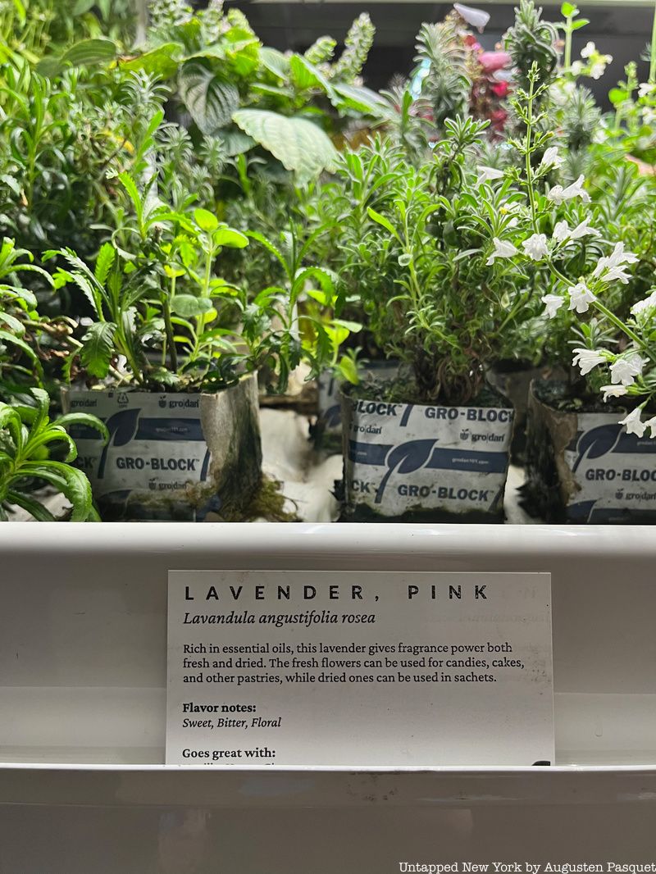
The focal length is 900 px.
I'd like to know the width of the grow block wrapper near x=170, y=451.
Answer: 2.4 in.
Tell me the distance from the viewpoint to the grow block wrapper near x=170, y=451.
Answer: 17.3 in.
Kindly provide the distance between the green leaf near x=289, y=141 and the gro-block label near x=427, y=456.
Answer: 11.2 in.
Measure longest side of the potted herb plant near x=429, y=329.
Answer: 7.6 in.
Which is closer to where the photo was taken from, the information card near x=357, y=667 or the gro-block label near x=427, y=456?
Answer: The information card.
